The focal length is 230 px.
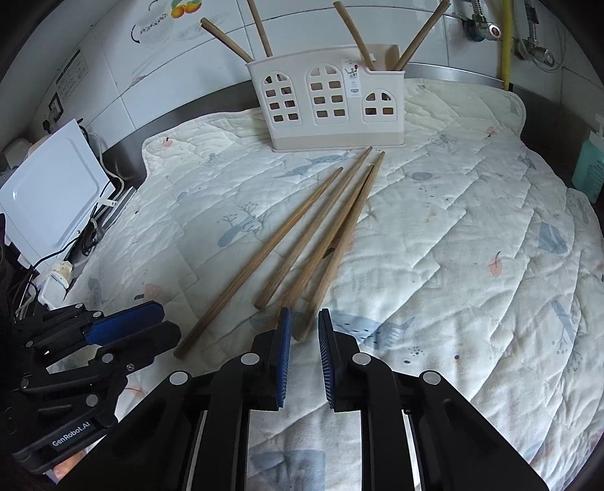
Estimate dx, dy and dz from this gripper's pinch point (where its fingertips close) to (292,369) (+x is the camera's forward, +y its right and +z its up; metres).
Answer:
(-0.006, -0.006, -0.028)

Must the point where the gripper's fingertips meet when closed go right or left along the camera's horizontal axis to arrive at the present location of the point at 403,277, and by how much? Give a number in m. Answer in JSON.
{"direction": "right", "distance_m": 0.067}

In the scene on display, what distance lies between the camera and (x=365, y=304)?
0.14 meters

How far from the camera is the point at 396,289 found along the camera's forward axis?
141mm

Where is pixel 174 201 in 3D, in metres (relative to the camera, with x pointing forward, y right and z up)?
(0.289, -0.180, 0.078)

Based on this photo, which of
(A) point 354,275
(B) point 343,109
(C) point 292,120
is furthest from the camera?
(C) point 292,120

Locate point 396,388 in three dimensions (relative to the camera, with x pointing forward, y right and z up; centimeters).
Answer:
(6.2, 3.1, -4.2)

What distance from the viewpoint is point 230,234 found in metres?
0.21

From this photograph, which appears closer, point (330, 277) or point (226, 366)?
point (226, 366)

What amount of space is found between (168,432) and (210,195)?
27.3 centimetres

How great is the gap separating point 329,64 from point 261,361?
11.26 inches

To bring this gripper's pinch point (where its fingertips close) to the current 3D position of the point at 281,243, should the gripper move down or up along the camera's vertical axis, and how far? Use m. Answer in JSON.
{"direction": "up", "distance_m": 0.047}

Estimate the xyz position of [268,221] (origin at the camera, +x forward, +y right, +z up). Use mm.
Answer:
(212, -30, 33)

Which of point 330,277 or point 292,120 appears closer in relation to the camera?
point 330,277

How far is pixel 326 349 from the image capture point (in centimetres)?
9.0

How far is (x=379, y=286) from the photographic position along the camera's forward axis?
0.474 feet

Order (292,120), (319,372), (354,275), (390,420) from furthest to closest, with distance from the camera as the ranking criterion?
1. (292,120)
2. (354,275)
3. (319,372)
4. (390,420)

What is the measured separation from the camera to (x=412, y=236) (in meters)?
0.17

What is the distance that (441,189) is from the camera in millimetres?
194

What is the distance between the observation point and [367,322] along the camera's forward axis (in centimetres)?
13.2

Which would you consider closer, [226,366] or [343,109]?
[226,366]

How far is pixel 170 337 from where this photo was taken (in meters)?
0.12

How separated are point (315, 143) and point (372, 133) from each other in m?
0.08

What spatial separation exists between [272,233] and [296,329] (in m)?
0.09

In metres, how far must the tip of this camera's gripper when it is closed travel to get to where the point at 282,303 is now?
0.03

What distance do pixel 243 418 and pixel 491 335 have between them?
142mm

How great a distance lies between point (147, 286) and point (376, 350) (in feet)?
0.68
